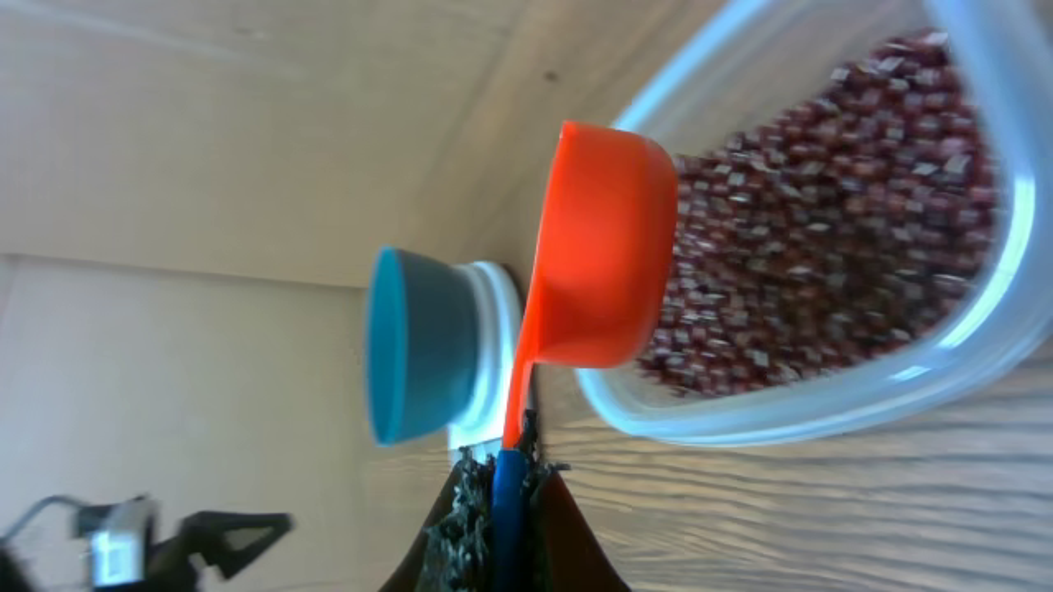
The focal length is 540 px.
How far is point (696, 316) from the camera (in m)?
0.205
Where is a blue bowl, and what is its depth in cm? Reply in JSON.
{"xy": [422, 334], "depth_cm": 38.3}
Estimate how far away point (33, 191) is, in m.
0.740
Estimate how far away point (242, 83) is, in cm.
56.1
